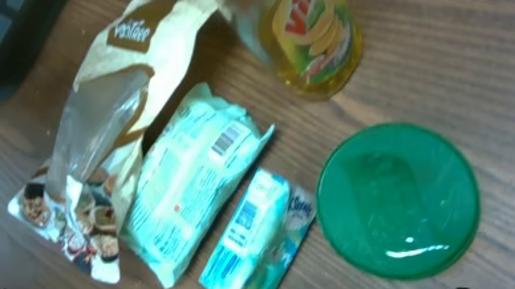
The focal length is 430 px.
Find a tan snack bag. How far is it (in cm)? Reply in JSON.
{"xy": [73, 200], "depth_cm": 27.6}
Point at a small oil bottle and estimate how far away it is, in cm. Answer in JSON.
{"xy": [286, 8], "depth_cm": 20.2}
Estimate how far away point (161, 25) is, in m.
0.302
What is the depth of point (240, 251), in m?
0.236
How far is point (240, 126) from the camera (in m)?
0.291
